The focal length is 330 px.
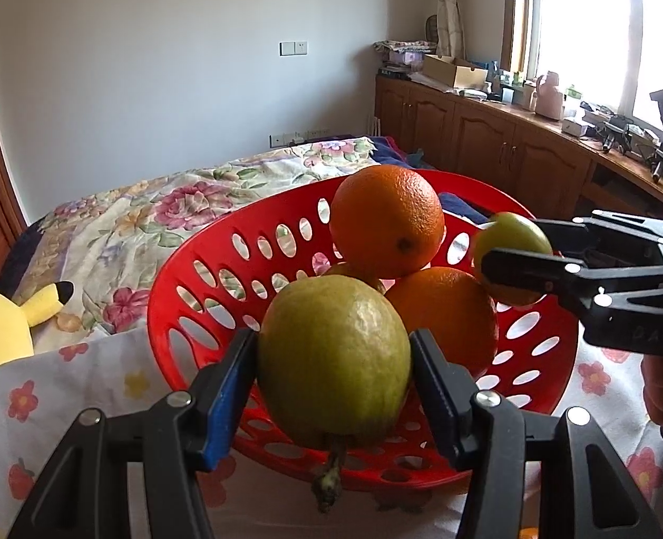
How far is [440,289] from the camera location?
0.17 metres

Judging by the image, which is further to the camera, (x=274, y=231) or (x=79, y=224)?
(x=79, y=224)

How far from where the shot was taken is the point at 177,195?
979 millimetres

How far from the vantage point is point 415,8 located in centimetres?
162.1

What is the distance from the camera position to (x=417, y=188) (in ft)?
0.61

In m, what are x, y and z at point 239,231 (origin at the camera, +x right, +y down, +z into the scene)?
(-0.065, -0.026, 0.221)

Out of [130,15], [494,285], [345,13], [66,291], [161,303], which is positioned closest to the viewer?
[161,303]

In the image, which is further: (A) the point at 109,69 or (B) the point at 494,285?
(A) the point at 109,69

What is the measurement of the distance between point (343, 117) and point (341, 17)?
0.69 metres

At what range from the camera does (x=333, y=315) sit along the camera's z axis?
9.3 cm

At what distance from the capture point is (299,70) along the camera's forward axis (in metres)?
1.67

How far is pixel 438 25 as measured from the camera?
1468 millimetres

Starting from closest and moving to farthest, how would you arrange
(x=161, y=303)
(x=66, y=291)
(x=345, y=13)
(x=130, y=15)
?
(x=161, y=303) → (x=66, y=291) → (x=130, y=15) → (x=345, y=13)

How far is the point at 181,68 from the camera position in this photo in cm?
138.0

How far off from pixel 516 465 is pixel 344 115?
7.205ft

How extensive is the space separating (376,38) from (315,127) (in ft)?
2.43

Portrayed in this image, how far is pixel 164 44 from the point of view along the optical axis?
4.110ft

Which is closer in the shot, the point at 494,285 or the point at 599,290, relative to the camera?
the point at 599,290

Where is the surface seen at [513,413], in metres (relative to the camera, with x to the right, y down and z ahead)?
(0.044, 0.036, 0.065)

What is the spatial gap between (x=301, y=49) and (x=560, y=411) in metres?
2.01

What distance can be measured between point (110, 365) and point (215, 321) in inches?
4.86

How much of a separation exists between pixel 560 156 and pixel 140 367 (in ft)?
4.52

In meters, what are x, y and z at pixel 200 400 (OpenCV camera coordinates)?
(-0.034, 0.035, 0.075)
